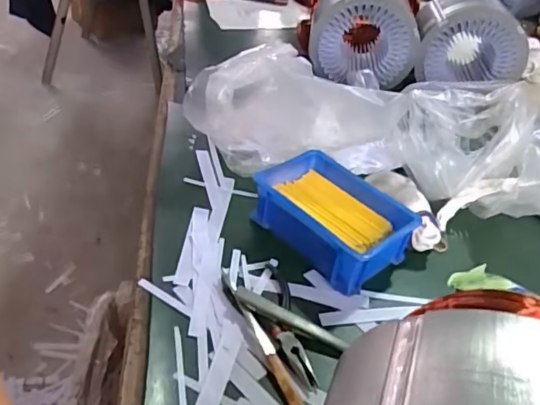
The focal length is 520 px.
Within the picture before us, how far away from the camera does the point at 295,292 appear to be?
19.14 inches

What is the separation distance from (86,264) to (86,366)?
22.30 inches

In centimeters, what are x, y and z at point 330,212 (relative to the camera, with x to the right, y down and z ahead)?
(6.1, 1.0, 52.8)

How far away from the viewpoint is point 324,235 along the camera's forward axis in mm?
483

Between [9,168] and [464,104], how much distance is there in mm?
1803

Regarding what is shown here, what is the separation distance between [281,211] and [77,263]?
1.18 metres

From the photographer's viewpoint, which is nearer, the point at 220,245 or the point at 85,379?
the point at 220,245

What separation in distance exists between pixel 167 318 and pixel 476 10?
635 mm

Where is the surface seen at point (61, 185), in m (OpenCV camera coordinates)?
(-0.770, -0.063, 1.904)

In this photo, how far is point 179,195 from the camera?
57.6 centimetres

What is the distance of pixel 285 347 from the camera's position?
433mm

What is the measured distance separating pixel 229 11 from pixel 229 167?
634 millimetres

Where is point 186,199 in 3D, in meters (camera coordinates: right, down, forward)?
(-0.092, -0.004, 0.569)

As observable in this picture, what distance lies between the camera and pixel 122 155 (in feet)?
6.24

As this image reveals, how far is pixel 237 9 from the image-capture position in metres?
1.14

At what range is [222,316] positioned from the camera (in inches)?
17.63

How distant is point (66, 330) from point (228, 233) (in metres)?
0.99

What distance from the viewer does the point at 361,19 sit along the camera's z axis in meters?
0.78

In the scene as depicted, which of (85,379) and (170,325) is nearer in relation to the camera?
(170,325)

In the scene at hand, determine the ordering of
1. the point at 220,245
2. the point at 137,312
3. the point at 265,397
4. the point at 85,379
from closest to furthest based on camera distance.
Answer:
the point at 265,397, the point at 137,312, the point at 220,245, the point at 85,379

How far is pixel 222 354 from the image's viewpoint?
1.376ft

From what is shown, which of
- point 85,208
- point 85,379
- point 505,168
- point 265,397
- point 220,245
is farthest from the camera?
point 85,208

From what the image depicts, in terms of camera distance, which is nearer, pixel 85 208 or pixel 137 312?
pixel 137 312
